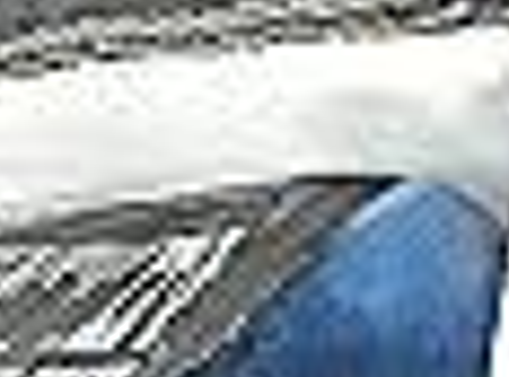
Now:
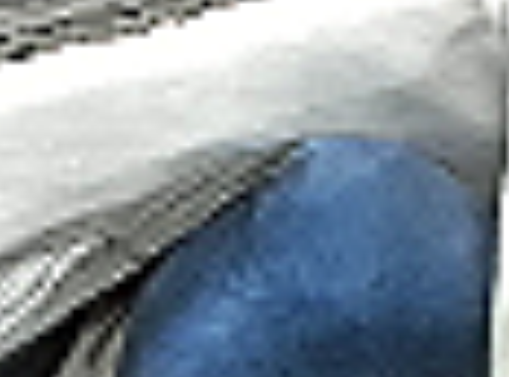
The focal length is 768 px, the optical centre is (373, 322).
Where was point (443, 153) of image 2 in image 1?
[466, 190]
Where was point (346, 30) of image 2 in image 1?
[396, 78]
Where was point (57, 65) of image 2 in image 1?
[134, 78]
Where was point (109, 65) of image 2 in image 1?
[182, 84]
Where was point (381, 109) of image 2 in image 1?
[415, 146]
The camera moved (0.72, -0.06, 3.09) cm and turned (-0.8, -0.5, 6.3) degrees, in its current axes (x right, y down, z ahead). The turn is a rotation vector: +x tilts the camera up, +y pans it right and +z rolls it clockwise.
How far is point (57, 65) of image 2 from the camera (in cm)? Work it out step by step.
In image 1: (134, 78)
Lens distortion: small
Corrected for the turn = (134, 78) rotated by (0.8, 0.5, -6.3) degrees = (114, 94)
Parallax in x = 114 - 57 = 57 px
Pixels from centre = 114 - 373 = -259 px
Depth = (focal length × move right - pixels from centre × move ahead) / parallax = (768 × 0.72 - (-259) × 3.09) / 57 = (552.96 - (-800.31)) / 57 = 1353.27 / 57 = 23.7 cm
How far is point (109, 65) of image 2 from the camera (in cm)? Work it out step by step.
In image 1: (182, 84)
Lens distortion: small
Corrected for the turn = (182, 84) rotated by (0.8, 0.5, -6.3) degrees = (163, 95)
Parallax in x = 163 - 109 = 54 px
Pixels from centre = 163 - 373 = -210 px
Depth = (focal length × move right - pixels from centre × move ahead) / parallax = (768 × 0.72 - (-210) × 3.09) / 54 = (552.96 - (-648.9)) / 54 = 1201.86 / 54 = 22.3 cm
